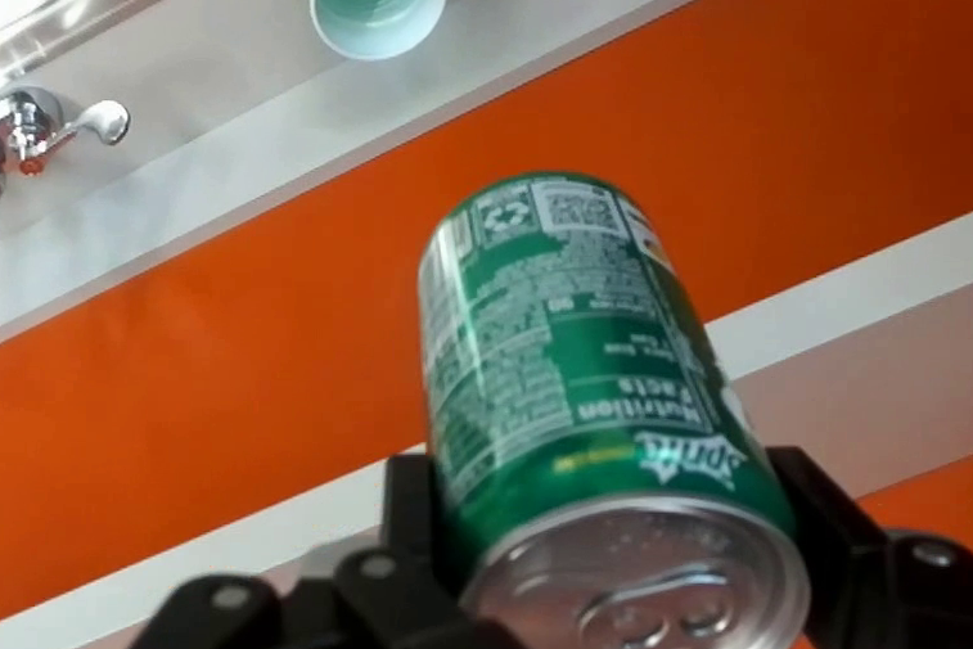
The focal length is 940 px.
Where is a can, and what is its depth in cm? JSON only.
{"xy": [617, 515], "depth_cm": 13.4}
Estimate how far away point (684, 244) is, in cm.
62.8
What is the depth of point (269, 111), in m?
0.800
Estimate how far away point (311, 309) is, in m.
0.720
